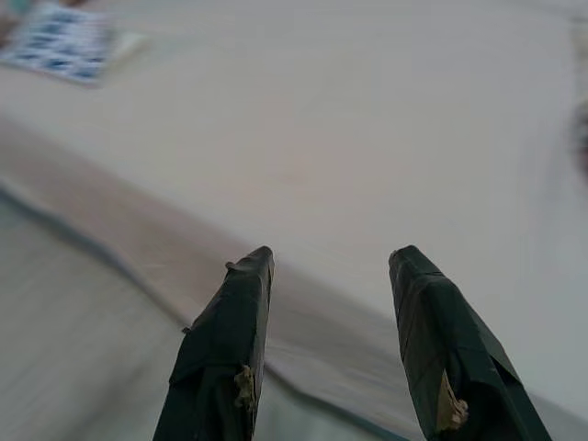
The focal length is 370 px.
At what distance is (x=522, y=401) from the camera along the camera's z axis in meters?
0.063

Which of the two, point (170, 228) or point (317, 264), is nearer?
point (317, 264)

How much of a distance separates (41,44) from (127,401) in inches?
27.19

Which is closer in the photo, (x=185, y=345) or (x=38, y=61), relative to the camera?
(x=185, y=345)

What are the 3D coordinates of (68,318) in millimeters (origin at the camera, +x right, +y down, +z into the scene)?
(-498, 226, 827)

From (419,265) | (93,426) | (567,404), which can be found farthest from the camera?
(93,426)

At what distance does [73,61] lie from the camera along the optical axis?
1.900 ft

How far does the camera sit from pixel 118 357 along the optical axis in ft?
2.634

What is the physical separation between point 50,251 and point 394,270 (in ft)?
3.294

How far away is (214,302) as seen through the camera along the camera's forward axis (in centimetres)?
7.3

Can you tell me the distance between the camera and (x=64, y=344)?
2.664ft

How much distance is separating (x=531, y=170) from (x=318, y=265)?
0.282 m

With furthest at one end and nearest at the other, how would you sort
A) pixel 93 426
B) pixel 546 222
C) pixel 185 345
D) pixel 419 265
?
pixel 93 426 → pixel 546 222 → pixel 419 265 → pixel 185 345

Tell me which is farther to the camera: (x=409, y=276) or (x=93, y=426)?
(x=93, y=426)

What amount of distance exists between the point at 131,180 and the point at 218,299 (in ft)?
1.385

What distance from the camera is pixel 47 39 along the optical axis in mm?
605

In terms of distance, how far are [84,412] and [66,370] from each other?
9.6cm

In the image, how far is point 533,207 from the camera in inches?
15.54

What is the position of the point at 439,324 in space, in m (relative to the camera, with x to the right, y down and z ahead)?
(0.028, 0.020, 0.070)

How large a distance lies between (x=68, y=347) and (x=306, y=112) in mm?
730

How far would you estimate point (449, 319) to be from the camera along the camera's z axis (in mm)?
70

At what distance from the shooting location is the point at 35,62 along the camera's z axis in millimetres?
584

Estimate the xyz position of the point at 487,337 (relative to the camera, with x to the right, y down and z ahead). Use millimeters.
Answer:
(35, 22, 67)
